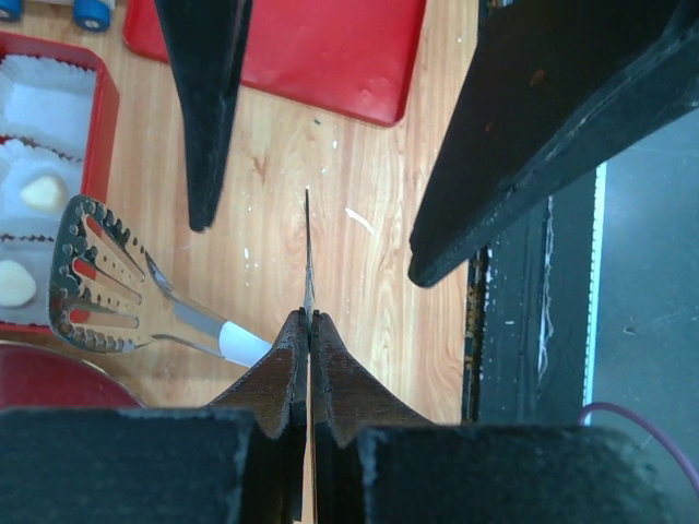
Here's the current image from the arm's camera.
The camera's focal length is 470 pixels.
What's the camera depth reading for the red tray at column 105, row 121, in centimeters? 33.7 centimeters
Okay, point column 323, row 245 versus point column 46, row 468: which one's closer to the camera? Point column 46, row 468
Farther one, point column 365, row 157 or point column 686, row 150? Point column 686, row 150
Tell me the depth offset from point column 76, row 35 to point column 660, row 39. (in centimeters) -28.8 centimeters
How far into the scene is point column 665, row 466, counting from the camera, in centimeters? 52.7 centimeters
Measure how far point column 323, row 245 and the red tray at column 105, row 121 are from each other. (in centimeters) 20.0 centimeters
